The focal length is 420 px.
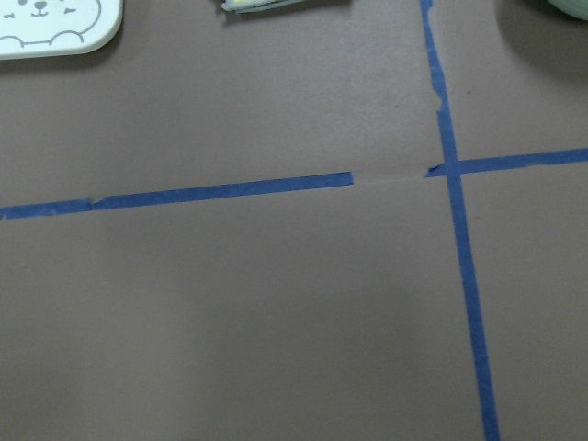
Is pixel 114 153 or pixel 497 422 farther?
pixel 114 153

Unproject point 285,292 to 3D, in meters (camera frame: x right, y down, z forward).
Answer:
(-0.007, 0.052, 0.298)

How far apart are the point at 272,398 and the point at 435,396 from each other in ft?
0.353

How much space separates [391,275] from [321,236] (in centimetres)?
5.6

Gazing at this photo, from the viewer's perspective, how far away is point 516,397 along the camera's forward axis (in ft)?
0.912

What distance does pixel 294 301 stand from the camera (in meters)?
0.296

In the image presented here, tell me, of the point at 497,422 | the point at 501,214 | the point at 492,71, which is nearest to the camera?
the point at 497,422

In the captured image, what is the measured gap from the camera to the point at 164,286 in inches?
11.89

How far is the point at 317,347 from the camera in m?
0.290

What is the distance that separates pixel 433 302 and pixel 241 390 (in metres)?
0.143

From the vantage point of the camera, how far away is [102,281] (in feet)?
1.000

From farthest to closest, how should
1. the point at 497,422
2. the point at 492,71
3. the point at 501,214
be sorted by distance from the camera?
the point at 492,71, the point at 501,214, the point at 497,422

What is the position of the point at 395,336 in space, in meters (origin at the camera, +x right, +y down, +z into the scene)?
(0.068, 0.080, 0.289)

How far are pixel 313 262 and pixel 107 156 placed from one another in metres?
0.175

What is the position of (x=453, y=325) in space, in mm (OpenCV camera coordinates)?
(107, 72, 288)

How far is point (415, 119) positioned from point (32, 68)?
11.99 inches

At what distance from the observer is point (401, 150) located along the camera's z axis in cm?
31.2

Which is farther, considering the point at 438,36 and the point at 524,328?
the point at 438,36

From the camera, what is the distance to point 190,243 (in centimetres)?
30.7

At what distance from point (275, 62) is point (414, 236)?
170 mm

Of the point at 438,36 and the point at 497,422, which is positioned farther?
the point at 438,36

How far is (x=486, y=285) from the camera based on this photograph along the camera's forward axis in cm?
29.2

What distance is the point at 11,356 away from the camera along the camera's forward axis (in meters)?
0.298
